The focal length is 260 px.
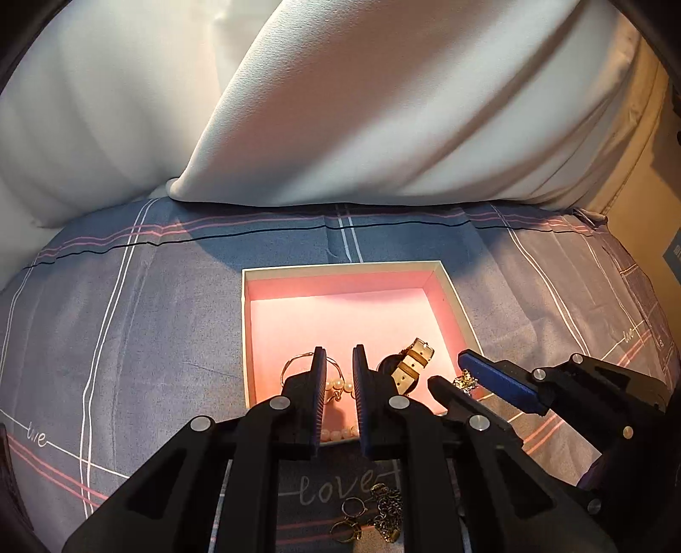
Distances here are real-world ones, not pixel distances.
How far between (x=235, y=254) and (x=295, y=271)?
0.104 metres

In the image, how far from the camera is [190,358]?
0.208 metres

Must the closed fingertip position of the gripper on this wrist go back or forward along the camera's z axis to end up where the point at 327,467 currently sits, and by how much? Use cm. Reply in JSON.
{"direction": "forward", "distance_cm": 4.0}

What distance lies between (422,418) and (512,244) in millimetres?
416

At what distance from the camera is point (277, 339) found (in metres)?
0.235

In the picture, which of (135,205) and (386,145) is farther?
(135,205)

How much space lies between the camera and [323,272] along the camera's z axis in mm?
241

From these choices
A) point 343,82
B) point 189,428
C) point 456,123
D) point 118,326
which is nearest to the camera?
point 189,428

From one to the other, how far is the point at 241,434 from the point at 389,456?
4.4 cm

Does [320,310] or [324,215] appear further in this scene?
[324,215]

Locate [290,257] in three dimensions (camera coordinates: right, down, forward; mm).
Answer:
(-56, -32, 293)

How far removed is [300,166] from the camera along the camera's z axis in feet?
0.733

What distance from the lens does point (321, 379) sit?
0.098 meters

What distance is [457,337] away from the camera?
0.238m

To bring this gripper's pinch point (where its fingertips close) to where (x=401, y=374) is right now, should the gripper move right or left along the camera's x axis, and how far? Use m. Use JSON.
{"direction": "right", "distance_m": 0.045}

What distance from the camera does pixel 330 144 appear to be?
199 millimetres

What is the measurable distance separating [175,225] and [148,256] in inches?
2.43

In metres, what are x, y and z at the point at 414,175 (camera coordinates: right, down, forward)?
(0.077, -0.113, 0.244)

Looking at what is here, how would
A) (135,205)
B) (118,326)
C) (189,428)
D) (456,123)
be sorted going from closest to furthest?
(189,428) < (456,123) < (118,326) < (135,205)

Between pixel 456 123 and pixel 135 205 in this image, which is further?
pixel 135 205

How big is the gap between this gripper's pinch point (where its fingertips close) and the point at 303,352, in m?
0.110

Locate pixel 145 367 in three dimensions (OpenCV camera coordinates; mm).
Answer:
(-190, 79, 193)

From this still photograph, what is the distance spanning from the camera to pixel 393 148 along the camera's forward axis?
0.205 m

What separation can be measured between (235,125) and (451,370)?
11.09 inches

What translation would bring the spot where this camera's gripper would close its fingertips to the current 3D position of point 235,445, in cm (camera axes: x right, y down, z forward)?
(-3.2, 1.4, -6.6)

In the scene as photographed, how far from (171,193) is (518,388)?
1.299ft

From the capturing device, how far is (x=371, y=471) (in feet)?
0.572
